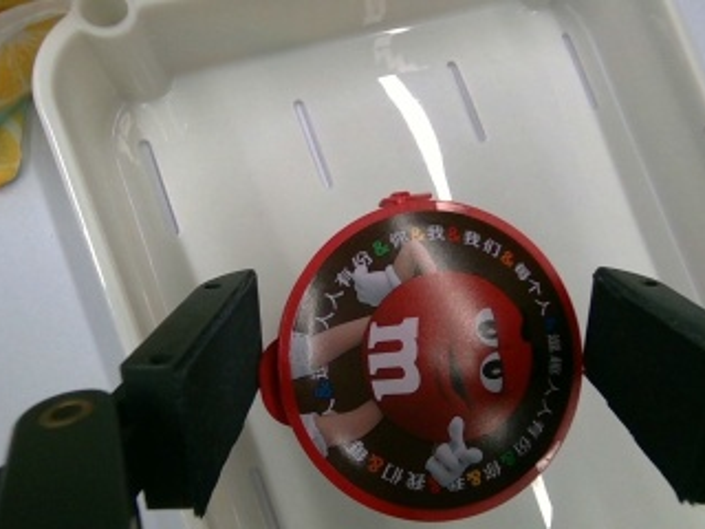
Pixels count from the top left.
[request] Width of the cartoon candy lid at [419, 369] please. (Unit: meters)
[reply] ~0.055 m
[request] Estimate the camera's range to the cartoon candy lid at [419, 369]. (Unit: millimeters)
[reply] ~88 mm
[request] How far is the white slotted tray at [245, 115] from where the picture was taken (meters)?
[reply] ~0.173 m
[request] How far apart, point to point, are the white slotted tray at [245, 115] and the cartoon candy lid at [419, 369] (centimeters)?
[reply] ~12.6 cm
